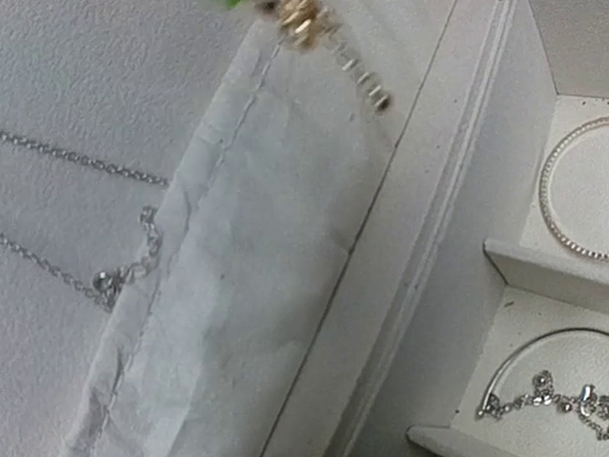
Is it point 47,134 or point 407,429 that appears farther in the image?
point 407,429

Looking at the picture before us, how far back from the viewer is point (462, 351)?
12.1 centimetres

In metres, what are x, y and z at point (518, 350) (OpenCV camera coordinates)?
(0.070, 0.039, 0.127)

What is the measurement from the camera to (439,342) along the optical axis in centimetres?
10.9

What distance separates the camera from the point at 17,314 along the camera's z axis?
0.074m

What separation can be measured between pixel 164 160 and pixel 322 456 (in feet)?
0.244

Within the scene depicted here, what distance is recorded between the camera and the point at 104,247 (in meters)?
0.084

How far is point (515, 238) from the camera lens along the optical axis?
0.138 m

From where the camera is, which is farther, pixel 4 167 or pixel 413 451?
pixel 413 451

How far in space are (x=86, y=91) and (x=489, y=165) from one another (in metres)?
0.102

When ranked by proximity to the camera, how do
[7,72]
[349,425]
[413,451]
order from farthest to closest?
[413,451] → [349,425] → [7,72]

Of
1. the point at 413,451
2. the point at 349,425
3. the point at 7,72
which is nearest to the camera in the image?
the point at 7,72

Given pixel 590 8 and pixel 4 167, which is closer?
pixel 4 167

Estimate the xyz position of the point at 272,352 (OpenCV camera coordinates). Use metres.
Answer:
(-0.007, 0.029, 0.098)

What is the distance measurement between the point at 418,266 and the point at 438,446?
1.89 inches

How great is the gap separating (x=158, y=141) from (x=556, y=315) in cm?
12.7

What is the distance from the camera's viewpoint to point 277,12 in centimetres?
10.1

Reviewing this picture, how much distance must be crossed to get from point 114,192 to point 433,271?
7.3 centimetres

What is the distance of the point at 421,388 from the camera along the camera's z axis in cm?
10.7

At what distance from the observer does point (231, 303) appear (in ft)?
0.307

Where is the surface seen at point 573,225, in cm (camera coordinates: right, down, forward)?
(9.4, -0.3, 13.4)

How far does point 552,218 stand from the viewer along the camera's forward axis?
5.51 inches

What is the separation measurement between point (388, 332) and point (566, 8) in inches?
4.58
